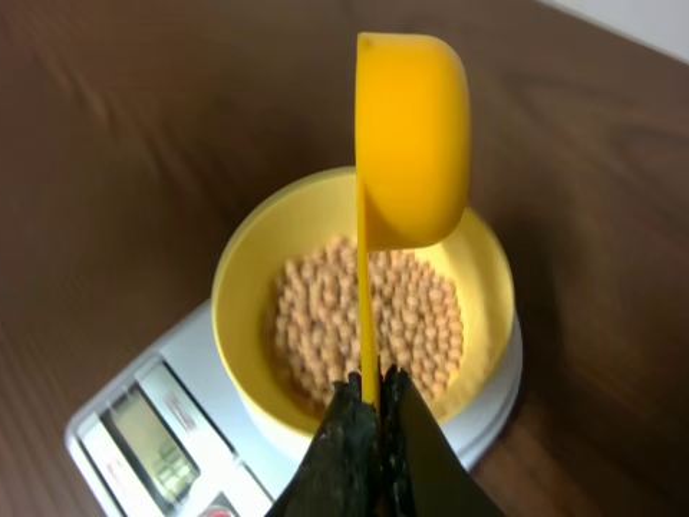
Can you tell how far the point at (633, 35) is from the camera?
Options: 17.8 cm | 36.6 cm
36.6 cm
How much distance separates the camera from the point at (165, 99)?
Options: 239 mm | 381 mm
381 mm
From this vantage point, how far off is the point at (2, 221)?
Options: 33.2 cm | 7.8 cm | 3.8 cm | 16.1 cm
33.2 cm
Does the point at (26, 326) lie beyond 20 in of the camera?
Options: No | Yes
No
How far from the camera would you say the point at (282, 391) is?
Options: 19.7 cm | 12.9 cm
19.7 cm
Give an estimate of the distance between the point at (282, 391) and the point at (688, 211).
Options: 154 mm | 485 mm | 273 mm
273 mm
